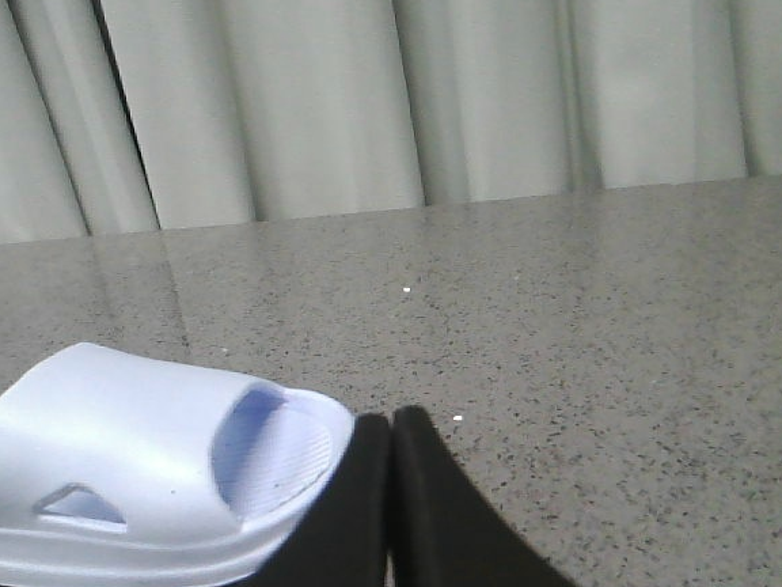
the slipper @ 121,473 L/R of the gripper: left
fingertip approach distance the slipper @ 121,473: 86 mm
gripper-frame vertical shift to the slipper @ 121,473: down: 66 mm
